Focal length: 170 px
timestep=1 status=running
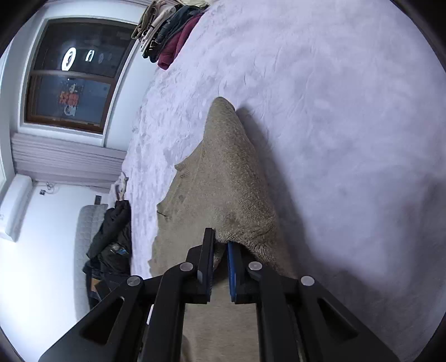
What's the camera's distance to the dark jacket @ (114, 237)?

66.9 cm.

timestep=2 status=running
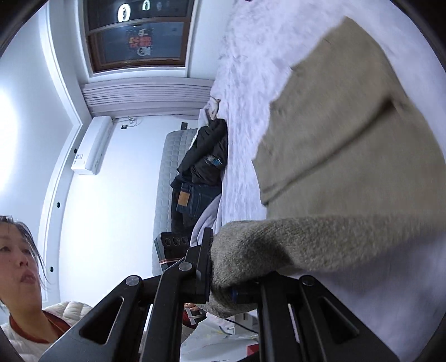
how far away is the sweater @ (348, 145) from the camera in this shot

15.9 cm.

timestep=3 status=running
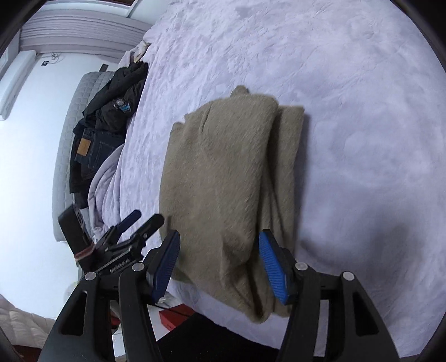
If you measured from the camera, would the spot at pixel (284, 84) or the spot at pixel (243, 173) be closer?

The spot at pixel (243, 173).

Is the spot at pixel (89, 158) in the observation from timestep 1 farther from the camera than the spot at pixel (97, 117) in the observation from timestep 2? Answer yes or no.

No.

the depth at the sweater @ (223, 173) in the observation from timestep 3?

15.2 cm.

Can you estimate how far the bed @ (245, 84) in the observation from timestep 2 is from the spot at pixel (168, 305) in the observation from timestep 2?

68.1 cm.

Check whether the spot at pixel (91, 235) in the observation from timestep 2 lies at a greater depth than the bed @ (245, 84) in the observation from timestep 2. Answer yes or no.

Yes.

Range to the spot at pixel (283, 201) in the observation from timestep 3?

13.4 cm.

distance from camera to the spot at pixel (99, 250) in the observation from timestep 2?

131.2 cm.

